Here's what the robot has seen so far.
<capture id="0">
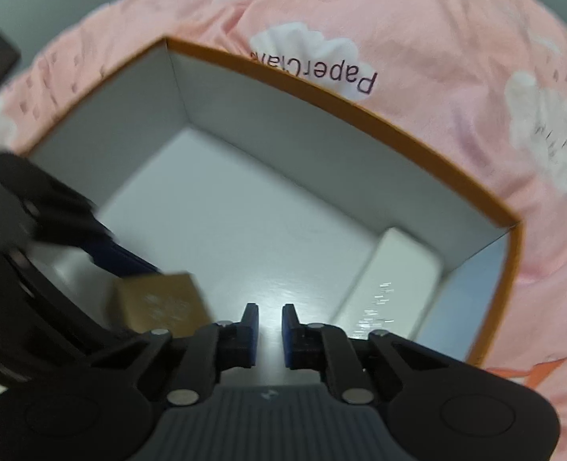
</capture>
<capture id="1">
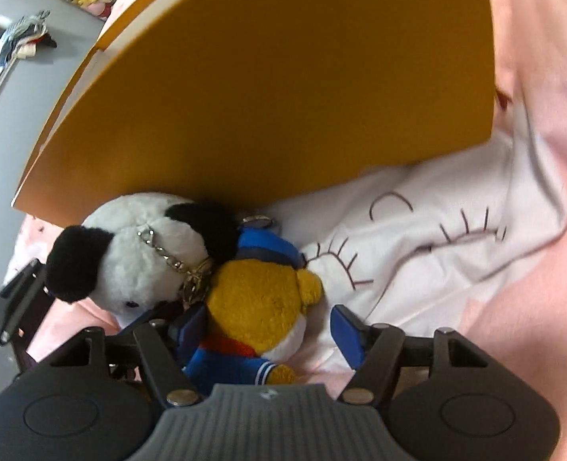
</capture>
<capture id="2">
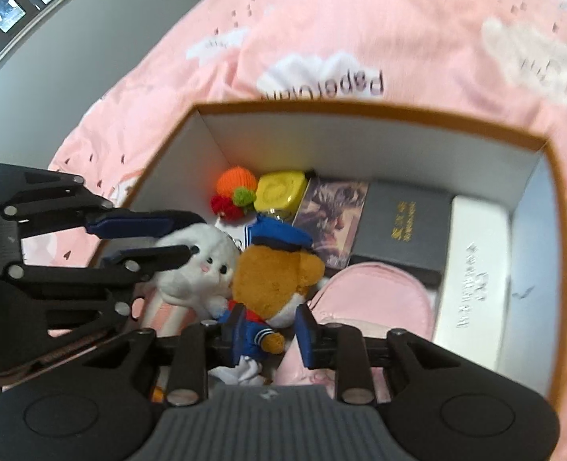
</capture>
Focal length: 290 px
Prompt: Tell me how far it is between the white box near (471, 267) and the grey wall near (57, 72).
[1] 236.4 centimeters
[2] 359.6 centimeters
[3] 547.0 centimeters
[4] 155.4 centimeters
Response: [4]

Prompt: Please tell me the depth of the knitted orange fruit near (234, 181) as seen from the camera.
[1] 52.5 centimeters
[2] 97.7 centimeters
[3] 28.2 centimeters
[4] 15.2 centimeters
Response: [3]

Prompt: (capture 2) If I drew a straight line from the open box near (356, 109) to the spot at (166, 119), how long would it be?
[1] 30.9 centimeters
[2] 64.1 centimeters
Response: [1]

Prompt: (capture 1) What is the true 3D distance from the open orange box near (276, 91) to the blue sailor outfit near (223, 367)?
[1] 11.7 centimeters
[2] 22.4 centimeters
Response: [1]

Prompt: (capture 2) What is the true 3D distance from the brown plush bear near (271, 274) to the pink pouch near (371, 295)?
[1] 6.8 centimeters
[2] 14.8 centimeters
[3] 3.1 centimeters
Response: [1]

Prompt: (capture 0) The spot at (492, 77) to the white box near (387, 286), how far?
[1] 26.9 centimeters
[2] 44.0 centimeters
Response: [1]

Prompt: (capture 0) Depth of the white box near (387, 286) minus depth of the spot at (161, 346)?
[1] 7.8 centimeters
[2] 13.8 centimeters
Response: [2]

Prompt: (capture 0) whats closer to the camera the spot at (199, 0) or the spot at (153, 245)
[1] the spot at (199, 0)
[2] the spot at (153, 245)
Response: [2]

